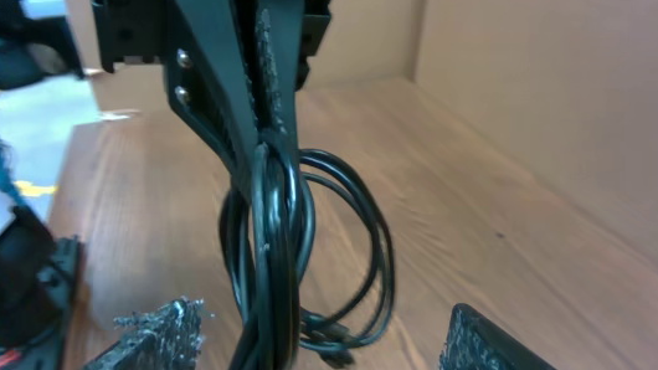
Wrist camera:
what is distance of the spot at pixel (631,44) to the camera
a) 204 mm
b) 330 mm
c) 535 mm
c) 535 mm
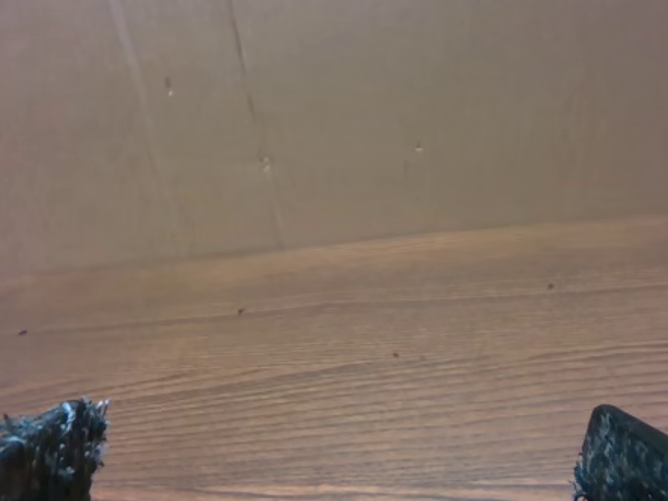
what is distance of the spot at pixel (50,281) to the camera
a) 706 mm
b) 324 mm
a) 706 mm
